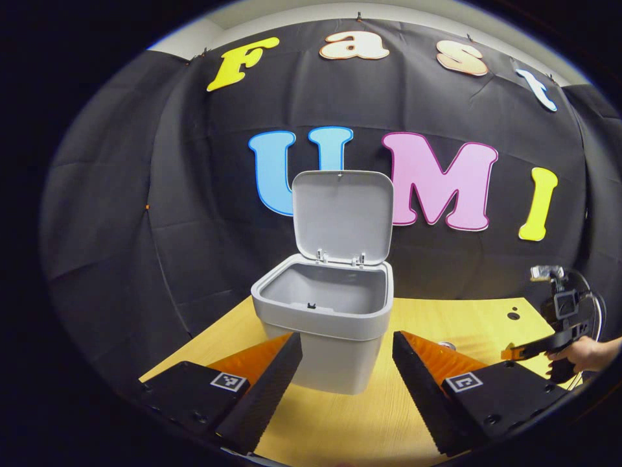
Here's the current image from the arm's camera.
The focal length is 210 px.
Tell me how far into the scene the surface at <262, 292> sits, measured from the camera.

About 31.2 centimeters

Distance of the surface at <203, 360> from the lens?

About 41.2 centimeters

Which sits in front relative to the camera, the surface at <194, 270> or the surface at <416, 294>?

The surface at <416, 294>

